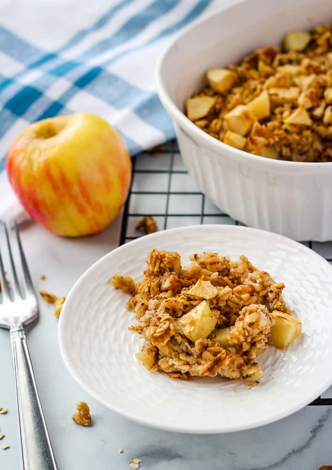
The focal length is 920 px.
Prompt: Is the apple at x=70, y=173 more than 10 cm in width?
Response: Nope

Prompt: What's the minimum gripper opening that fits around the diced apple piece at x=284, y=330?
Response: Approximately 1.9 cm

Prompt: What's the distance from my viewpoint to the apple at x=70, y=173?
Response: Approximately 57.7 cm

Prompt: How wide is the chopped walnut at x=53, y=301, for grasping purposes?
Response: Approximately 1.1 cm

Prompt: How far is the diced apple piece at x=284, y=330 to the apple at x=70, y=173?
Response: Approximately 18.1 cm

